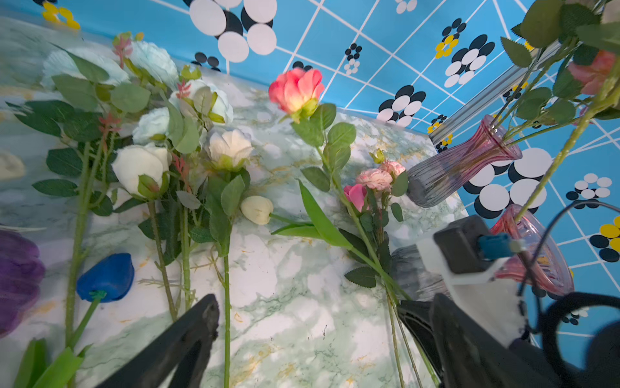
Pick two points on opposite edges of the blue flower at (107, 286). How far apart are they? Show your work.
Actual size ≈ 3.8 cm
Edge pixels: (100, 261), (111, 301)
Size in pixels = √((111 - 100)² + (301 - 261)²) = 41 px
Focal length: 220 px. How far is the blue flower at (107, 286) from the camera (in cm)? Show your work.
Distance from the camera = focal length · actual size / size in pixels = 220 · 3.8 / 41 = 20.4 cm
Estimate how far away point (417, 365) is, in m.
0.342
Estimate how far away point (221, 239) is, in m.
0.263
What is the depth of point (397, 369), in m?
0.324
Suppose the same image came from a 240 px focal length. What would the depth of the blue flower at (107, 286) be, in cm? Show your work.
Distance from the camera = focal length · actual size / size in pixels = 240 · 3.8 / 41 = 22.2 cm
